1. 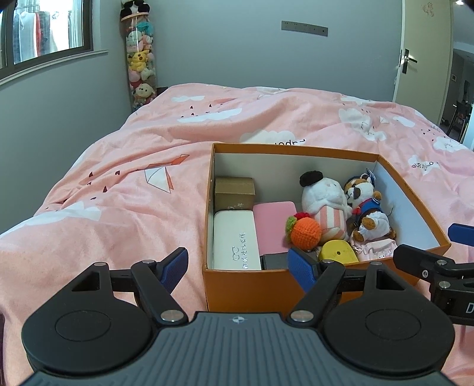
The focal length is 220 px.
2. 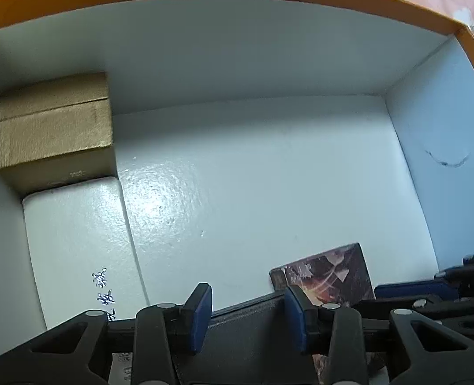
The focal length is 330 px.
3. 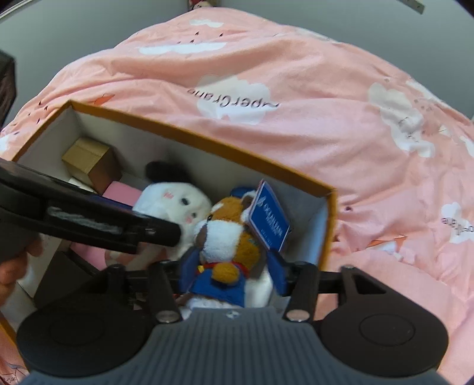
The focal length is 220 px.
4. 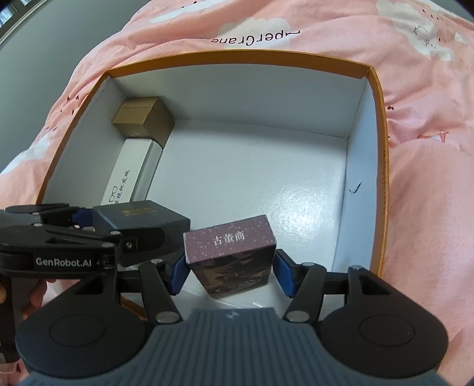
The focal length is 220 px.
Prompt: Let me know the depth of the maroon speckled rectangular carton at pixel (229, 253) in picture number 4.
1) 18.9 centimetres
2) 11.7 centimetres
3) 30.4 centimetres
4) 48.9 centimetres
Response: 2) 11.7 centimetres

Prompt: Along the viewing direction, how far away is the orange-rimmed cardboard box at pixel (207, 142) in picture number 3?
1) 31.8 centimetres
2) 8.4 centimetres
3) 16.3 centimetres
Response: 3) 16.3 centimetres

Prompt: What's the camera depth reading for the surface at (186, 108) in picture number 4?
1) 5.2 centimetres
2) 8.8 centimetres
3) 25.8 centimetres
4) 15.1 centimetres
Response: 3) 25.8 centimetres

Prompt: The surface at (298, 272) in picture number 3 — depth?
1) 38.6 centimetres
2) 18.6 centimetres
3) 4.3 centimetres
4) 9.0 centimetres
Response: 4) 9.0 centimetres

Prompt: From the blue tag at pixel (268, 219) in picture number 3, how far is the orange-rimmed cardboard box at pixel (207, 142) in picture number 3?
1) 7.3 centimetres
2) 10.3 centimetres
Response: 1) 7.3 centimetres

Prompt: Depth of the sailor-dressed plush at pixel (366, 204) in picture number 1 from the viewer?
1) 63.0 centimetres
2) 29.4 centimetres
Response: 2) 29.4 centimetres

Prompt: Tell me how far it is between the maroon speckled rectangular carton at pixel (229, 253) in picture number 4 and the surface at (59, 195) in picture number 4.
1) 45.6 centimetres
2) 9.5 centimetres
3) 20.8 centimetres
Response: 3) 20.8 centimetres

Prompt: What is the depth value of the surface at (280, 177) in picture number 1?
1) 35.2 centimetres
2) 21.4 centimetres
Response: 1) 35.2 centimetres

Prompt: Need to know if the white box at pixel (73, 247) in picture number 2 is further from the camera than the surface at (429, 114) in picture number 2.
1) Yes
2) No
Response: 2) No

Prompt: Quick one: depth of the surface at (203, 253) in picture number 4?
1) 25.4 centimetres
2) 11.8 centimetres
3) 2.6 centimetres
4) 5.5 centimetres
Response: 2) 11.8 centimetres

